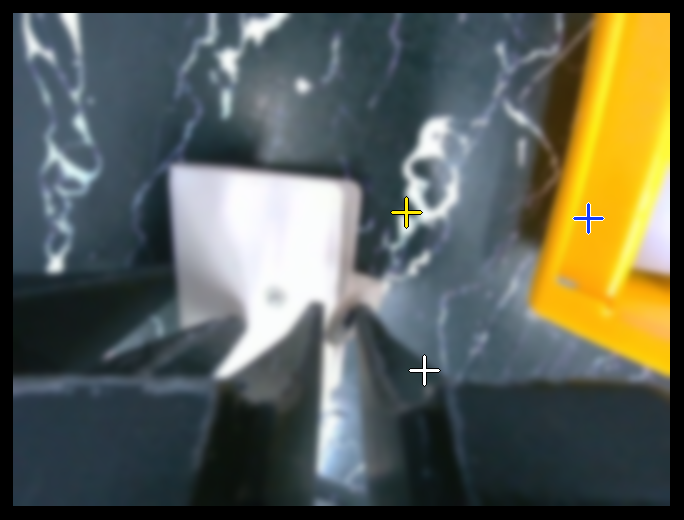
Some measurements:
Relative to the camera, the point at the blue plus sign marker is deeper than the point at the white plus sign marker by 45 mm.
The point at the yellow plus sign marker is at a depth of 173 mm.
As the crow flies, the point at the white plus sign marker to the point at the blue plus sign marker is 86 mm.
